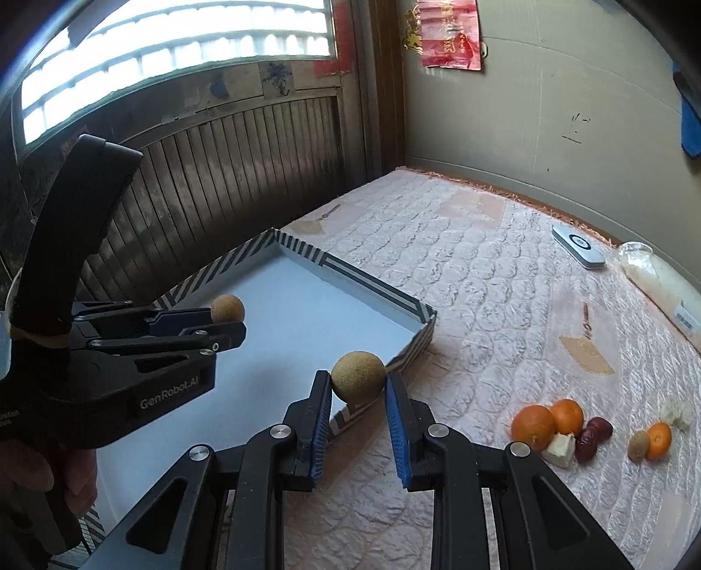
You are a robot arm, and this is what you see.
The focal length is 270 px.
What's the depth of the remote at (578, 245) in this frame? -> 289mm
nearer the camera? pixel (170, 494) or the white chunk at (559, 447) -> pixel (170, 494)
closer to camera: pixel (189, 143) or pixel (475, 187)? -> pixel (189, 143)
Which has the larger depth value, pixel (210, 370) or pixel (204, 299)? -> pixel (204, 299)
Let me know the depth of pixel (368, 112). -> 561mm
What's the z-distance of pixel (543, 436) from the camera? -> 128mm
